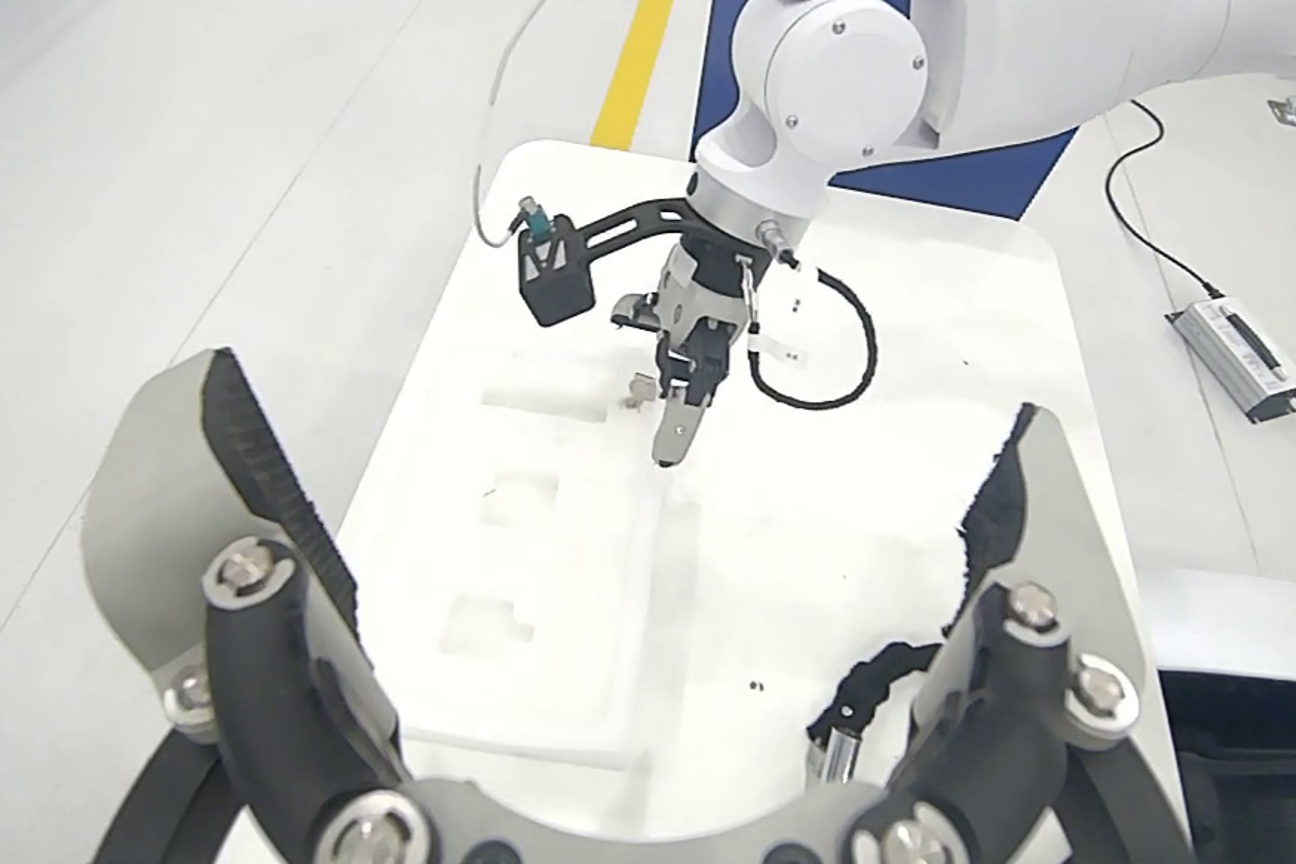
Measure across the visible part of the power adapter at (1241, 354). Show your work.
Physical span: about 29.0 cm
Endpoints: (1197, 301), (1290, 413)
Span in the image = sqrt((1290 - 1197)^2 + (413 - 301)^2) = 146 px
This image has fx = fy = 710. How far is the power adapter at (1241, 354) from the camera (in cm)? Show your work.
Depth = focal length * physical span / span in the image = 710 * 29.0 / 146 = 141.0 cm
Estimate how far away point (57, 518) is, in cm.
109.8
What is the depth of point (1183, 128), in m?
2.043
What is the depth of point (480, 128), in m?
1.738
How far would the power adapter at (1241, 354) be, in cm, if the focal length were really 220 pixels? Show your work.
Depth = focal length * physical span / span in the image = 220 * 29.0 / 146 = 43.7 cm
